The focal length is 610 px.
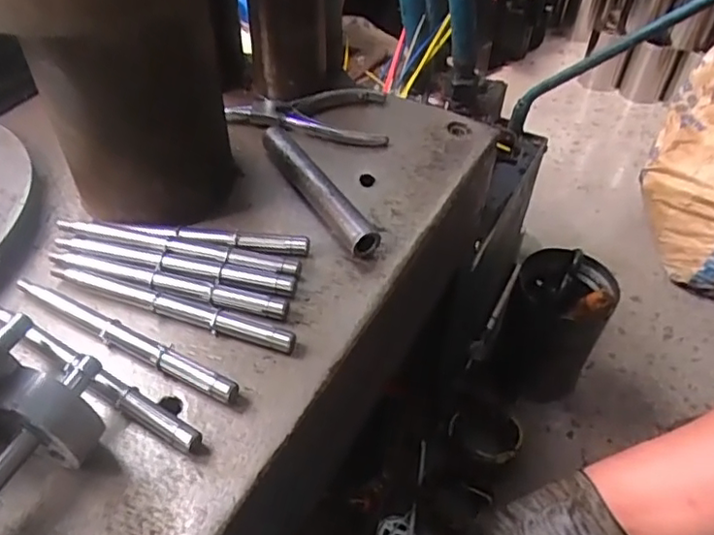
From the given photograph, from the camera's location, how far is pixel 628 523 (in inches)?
17.01

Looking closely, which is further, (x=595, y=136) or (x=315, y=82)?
(x=595, y=136)

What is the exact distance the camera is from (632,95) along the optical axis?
4.464 feet

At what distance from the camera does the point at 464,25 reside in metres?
0.614

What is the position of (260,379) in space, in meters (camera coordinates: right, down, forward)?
(-0.054, 0.062, 0.335)

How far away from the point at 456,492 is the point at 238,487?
48.0cm

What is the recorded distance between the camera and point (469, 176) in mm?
468

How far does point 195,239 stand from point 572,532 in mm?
328

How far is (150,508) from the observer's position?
0.284 metres

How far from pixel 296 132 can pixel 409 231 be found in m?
0.142

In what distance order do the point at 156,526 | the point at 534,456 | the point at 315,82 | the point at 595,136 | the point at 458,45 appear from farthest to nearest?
the point at 595,136, the point at 534,456, the point at 458,45, the point at 315,82, the point at 156,526

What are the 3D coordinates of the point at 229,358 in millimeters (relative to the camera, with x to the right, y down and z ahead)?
(-73, 52, 344)

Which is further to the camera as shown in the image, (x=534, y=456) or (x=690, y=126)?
(x=690, y=126)

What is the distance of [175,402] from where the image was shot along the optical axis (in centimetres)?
32.3

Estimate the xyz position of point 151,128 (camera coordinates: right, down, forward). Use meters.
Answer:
(-0.124, -0.084, 0.358)

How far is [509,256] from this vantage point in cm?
97.6

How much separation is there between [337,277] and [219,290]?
0.075 meters

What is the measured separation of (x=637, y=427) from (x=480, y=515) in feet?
0.861

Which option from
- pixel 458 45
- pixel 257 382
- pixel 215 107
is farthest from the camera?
pixel 458 45

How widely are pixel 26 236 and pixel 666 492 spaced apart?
1.520 ft

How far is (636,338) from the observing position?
915mm

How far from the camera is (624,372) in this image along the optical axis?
87.7 cm

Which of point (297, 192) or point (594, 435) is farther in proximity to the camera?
point (594, 435)
